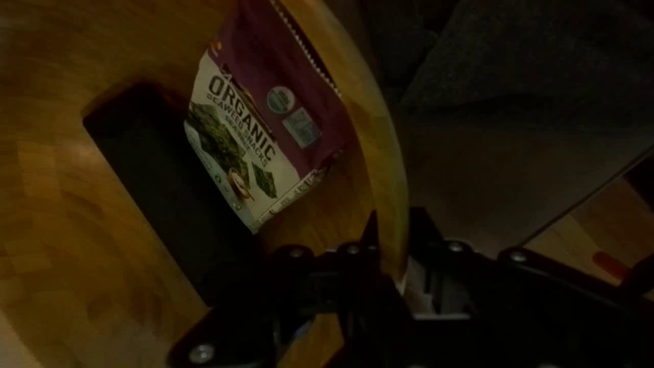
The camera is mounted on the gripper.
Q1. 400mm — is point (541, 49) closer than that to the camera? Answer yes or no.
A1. No

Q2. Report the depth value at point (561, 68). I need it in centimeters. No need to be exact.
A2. 54

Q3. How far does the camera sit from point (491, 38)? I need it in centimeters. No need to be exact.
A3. 53

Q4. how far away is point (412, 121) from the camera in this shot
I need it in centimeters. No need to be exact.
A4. 61

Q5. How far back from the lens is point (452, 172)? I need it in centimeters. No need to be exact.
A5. 62

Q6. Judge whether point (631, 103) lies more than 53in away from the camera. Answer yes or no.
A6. No

